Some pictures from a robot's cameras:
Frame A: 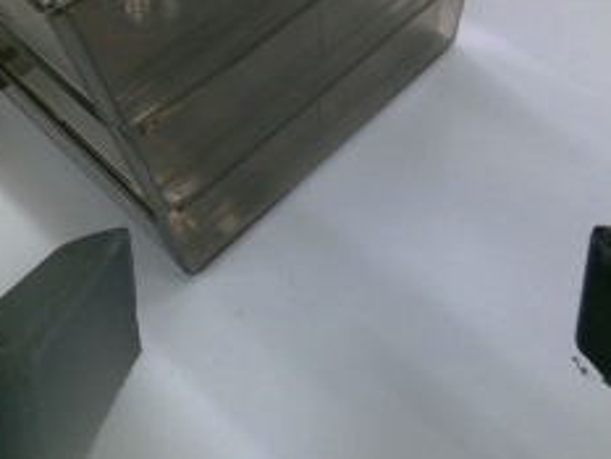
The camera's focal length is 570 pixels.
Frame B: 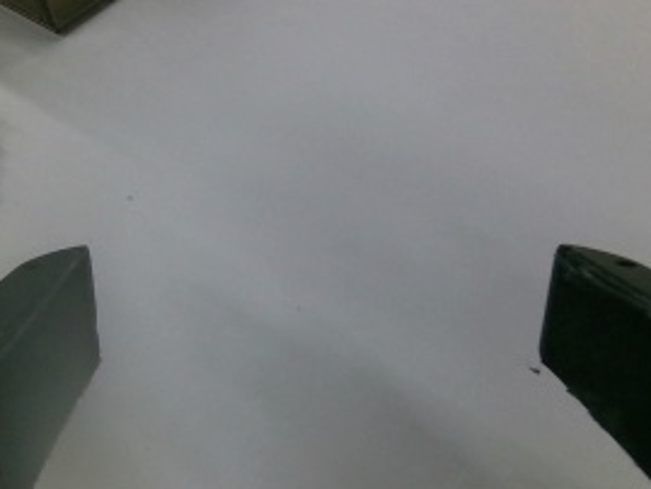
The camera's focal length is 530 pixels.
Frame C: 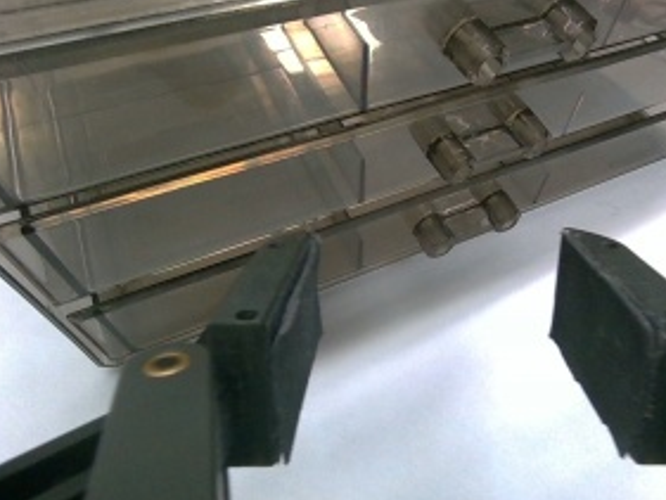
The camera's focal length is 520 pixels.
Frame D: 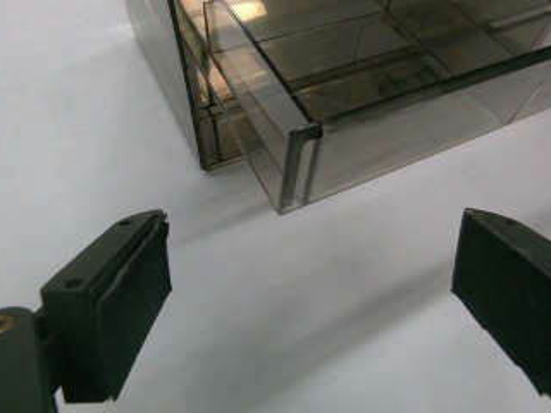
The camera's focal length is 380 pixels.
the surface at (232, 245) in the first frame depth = 18.3 centimeters
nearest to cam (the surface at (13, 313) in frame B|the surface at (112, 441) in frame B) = The surface at (13, 313) in frame B
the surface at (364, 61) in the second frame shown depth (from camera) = 20.3 centimeters
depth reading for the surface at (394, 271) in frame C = 17.9 centimeters
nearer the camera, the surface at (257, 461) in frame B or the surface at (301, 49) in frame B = The surface at (257, 461) in frame B
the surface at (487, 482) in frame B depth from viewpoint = 13.0 centimeters
